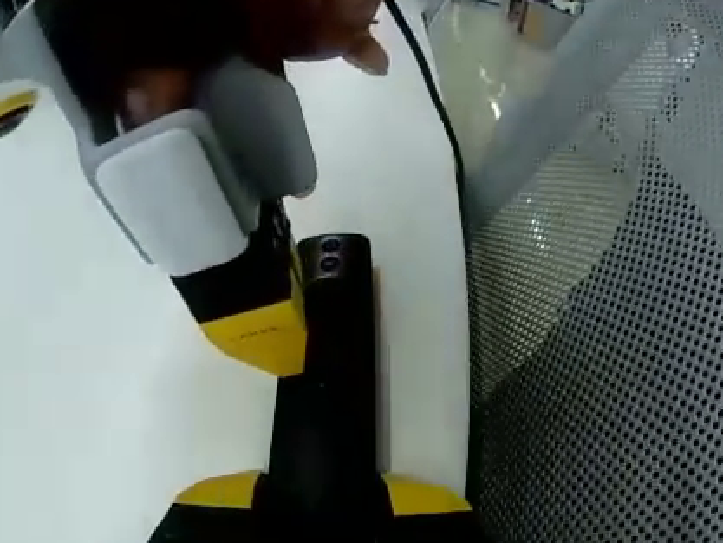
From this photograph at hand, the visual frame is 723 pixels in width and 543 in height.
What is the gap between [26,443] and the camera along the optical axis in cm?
10.6

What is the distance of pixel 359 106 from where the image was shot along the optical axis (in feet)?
1.019

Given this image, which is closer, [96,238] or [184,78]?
[184,78]

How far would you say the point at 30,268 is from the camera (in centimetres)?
17.4

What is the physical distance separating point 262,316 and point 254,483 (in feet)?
0.162

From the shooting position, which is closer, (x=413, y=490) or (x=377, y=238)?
(x=413, y=490)

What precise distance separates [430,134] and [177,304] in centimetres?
22.8

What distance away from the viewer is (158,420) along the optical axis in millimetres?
128

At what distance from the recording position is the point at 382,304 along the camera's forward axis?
0.171 metres

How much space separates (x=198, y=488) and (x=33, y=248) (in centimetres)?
23.0

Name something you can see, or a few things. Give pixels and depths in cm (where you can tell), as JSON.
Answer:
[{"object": "black remote control", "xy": [326, 399], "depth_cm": 10.9}, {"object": "white table", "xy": [11, 418]}]

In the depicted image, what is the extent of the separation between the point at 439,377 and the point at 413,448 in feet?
0.107

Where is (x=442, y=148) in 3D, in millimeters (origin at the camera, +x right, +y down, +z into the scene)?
(64, -94, 267)

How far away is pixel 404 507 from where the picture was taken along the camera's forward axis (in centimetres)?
8.1

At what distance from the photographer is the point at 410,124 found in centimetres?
29.2

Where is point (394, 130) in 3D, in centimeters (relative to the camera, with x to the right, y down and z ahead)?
(2.8, -11.4, 28.2)

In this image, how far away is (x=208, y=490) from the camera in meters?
0.081

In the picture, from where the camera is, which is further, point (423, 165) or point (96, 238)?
point (423, 165)
